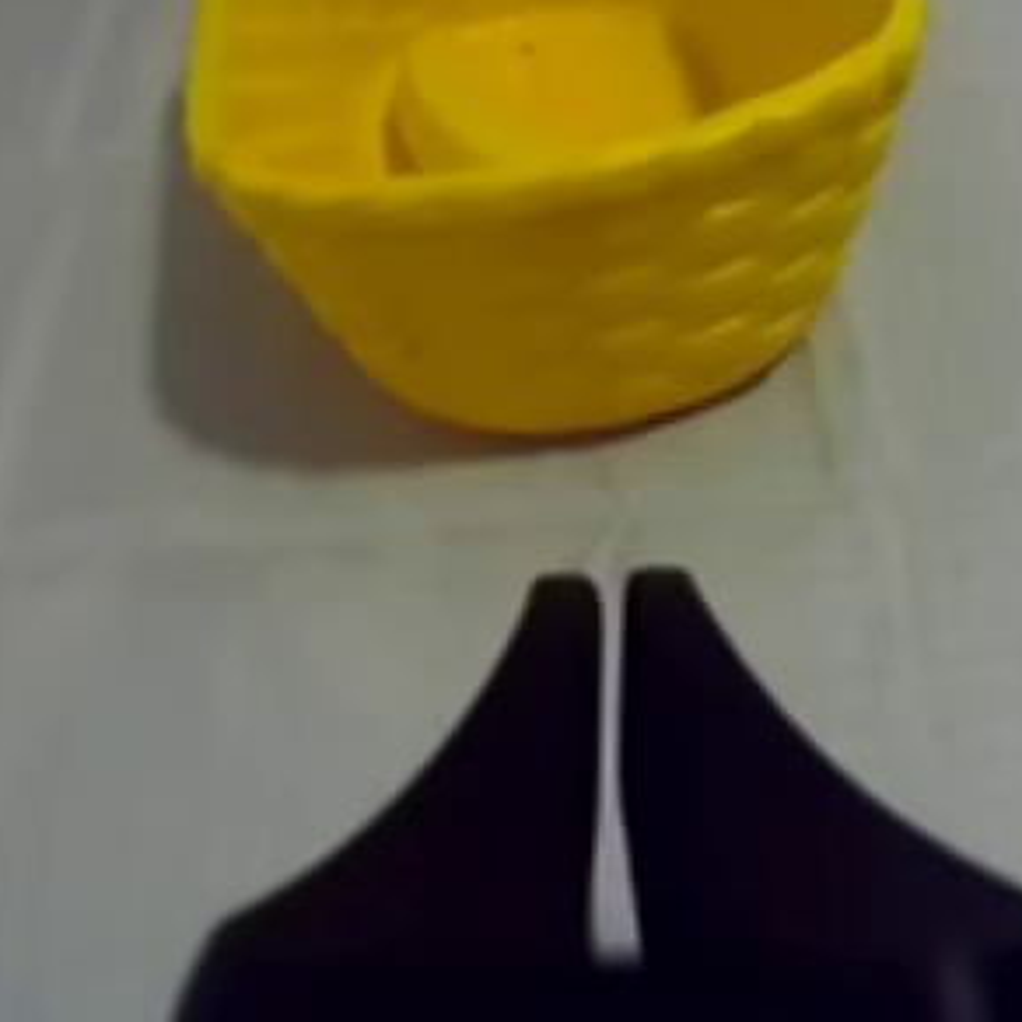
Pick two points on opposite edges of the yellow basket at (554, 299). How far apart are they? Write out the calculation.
Real size ≈ 18.7 cm
Edges: (190, 87), (904, 87)
Apparent size = 904 - 190 = 714 px
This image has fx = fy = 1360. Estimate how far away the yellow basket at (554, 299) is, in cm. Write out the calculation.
Distance from the camera = focal length · real size / apparent size = 1360 · 18.7 / 714 = 35.6 cm
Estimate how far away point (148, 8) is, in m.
0.579
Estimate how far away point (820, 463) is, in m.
0.388
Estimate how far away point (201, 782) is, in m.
0.335
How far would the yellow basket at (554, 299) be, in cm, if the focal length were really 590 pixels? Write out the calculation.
Distance from the camera = focal length · real size / apparent size = 590 · 18.7 / 714 = 15.5 cm
